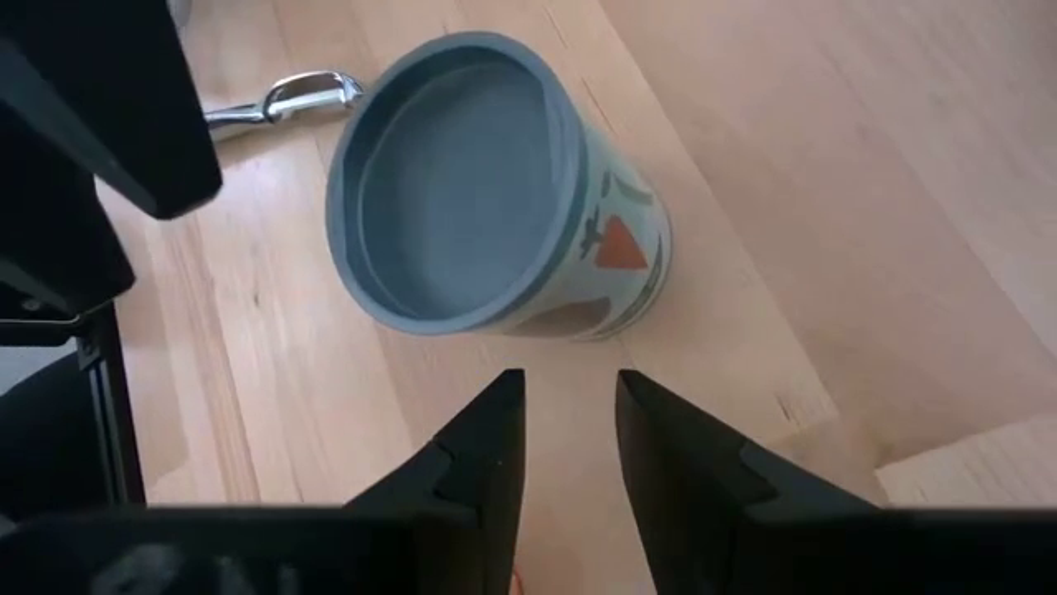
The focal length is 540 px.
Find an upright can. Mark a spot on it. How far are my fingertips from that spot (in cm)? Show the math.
Where the fingertips would meet: pixel (580, 389), depth ~ 10.9 cm
Upright can: pixel (496, 197), depth ~ 11.4 cm
Forward = object depth - fingertip depth = 11.4 - 10.9 = 0.5 cm
Right of the fingertips ~ -1.7 cm
Down from the fingertips ~ -4.0 cm
Straight-line distance = sqrt(forward**2 + right**2 + down**2) = sqrt(0.5**2 + (-1.7)**2 + (-4.0)**2) = 4.4 cm
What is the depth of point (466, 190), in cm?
11.8
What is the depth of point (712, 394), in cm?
16.1
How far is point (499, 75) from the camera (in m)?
0.112
